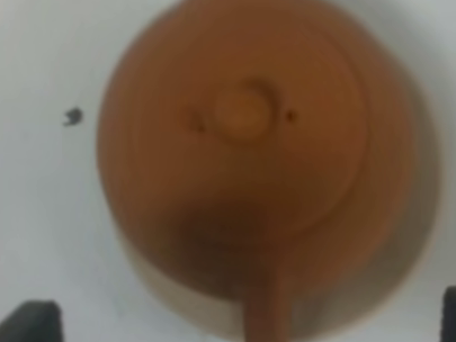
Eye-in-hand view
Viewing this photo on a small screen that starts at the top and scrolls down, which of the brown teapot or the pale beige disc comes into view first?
the brown teapot
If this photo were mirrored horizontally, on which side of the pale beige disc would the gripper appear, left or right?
right
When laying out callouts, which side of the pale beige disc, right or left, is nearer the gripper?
left
